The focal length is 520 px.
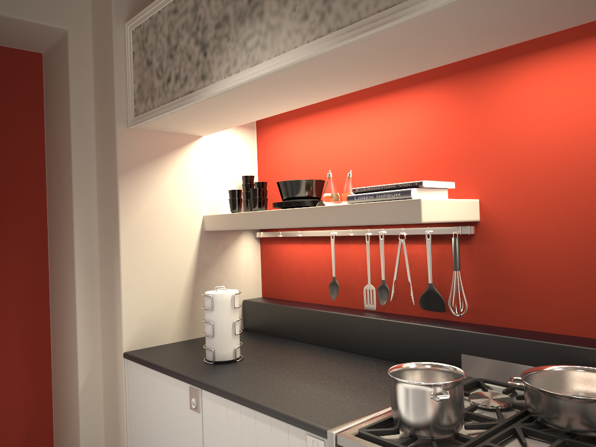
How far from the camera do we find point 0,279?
2713 millimetres

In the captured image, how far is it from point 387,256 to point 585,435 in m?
1.12

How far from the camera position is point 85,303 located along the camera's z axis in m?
2.57

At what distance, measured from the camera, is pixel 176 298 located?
2.61 metres

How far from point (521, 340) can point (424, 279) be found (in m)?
0.51

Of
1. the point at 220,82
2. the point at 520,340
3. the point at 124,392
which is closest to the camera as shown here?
the point at 520,340

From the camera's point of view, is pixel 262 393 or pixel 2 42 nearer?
pixel 262 393

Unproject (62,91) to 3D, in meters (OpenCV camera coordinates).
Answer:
(-1.21, -0.66, 2.64)

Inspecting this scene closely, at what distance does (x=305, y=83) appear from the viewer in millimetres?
1805

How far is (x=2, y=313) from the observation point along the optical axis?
8.90 feet

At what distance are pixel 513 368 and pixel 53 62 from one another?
103 inches

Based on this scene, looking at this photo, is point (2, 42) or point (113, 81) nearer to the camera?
point (113, 81)

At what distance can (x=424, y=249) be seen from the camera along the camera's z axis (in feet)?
7.02

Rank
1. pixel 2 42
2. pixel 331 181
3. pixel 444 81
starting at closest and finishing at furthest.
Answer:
pixel 444 81, pixel 331 181, pixel 2 42

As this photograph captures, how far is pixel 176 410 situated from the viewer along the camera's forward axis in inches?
81.0

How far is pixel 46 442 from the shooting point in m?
2.83

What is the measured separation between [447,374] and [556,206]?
0.73 metres

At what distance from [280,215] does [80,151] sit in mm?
1113

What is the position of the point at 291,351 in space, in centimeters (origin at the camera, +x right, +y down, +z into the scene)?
(-3, 59, 231)

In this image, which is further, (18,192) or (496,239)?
(18,192)

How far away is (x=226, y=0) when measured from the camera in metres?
1.86

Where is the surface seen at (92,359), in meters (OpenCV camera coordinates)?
(-1.03, 0.70, 2.59)

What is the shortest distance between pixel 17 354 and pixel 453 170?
2409 millimetres
